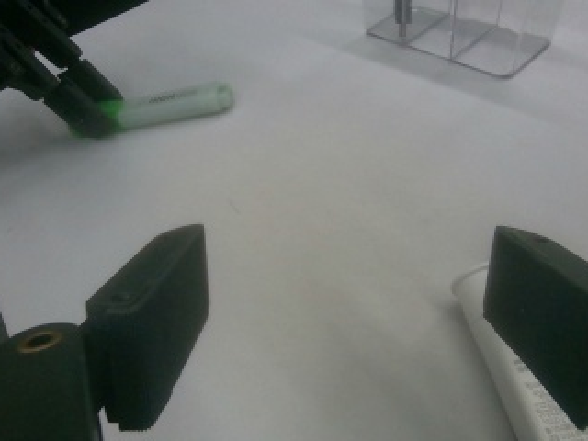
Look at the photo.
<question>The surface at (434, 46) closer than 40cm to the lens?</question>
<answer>yes</answer>
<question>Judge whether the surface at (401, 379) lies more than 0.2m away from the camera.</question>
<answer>no</answer>
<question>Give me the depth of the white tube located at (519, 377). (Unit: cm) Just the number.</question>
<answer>12.5</answer>
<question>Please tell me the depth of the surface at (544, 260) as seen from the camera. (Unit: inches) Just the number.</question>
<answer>3.0</answer>
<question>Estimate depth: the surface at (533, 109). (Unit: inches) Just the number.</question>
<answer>9.1</answer>
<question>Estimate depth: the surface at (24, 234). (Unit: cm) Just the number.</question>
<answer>24.8</answer>
